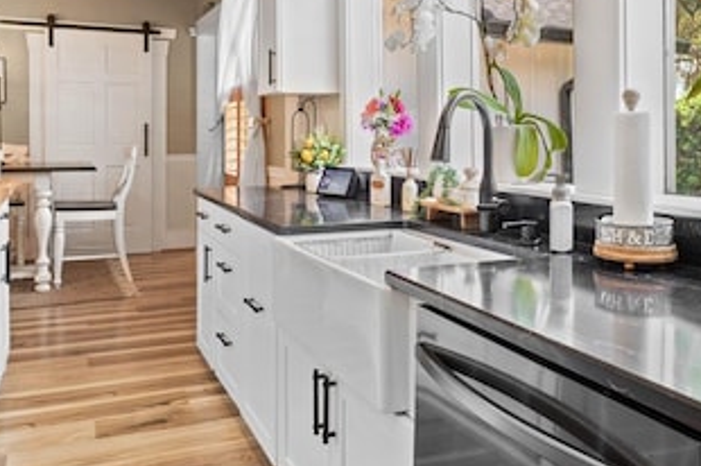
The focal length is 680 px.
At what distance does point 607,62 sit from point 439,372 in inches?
40.6

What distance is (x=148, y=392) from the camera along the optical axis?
3.18m

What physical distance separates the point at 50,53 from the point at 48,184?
186 centimetres

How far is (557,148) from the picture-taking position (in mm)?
2038

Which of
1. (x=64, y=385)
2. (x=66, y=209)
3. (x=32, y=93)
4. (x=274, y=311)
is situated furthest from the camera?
(x=32, y=93)

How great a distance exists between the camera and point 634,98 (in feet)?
4.91

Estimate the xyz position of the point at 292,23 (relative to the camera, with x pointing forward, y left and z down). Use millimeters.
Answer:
(3399, 296, -1079)

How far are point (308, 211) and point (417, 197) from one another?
0.42m

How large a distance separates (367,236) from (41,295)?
3.62 meters

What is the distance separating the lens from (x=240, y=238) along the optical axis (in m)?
2.60

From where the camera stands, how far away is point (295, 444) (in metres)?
2.13

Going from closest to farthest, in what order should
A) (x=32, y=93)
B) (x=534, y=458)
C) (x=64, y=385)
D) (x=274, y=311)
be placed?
(x=534, y=458) → (x=274, y=311) → (x=64, y=385) → (x=32, y=93)

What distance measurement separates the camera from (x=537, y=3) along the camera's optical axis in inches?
81.3

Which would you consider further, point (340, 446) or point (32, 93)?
point (32, 93)

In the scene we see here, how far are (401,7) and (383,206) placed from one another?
798mm

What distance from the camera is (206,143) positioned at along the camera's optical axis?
23.0 feet

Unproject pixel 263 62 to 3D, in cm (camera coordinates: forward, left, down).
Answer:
(367, 48, -95)

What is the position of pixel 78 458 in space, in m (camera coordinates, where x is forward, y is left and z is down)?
(2.56, 0.98, 0.80)

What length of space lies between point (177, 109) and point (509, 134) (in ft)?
17.9

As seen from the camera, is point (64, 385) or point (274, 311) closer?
point (274, 311)

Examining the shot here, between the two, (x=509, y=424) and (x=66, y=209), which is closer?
(x=509, y=424)

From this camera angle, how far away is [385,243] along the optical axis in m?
2.30

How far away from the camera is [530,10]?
6.52ft
